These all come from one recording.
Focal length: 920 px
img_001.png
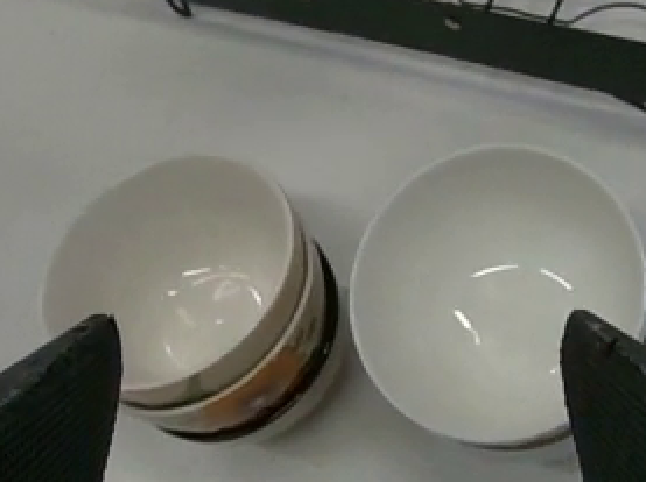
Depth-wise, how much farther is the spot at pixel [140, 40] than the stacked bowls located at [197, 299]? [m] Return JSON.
{"value_m": 0.190}
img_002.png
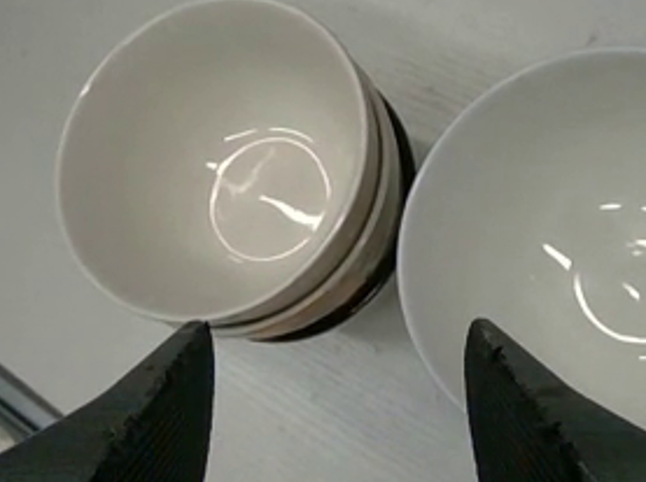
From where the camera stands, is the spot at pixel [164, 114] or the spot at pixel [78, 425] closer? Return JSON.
{"value": "spot at pixel [78, 425]"}
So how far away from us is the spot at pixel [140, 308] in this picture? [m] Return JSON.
{"value_m": 0.306}
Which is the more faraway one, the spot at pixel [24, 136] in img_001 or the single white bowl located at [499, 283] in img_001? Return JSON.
{"value": "spot at pixel [24, 136] in img_001"}
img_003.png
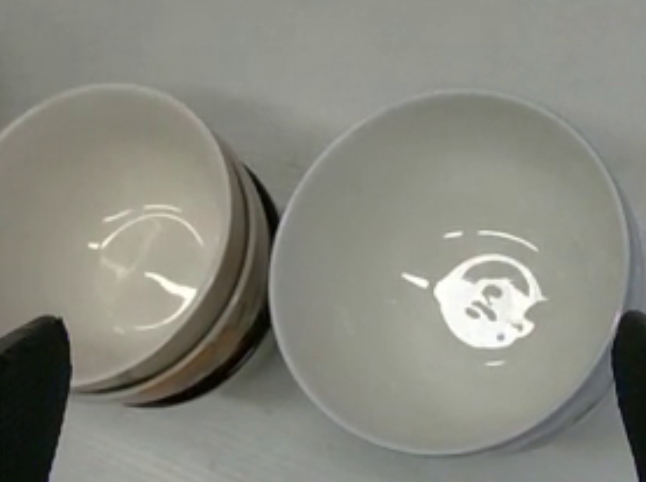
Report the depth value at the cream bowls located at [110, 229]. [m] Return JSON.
{"value_m": 0.385}
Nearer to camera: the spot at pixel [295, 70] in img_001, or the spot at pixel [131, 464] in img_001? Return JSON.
{"value": "spot at pixel [131, 464] in img_001"}
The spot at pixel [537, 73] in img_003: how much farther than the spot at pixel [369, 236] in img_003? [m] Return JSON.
{"value_m": 0.066}
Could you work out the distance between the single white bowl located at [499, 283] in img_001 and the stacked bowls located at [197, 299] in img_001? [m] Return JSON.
{"value_m": 0.140}
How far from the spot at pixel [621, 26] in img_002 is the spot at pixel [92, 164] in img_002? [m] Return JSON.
{"value_m": 0.215}
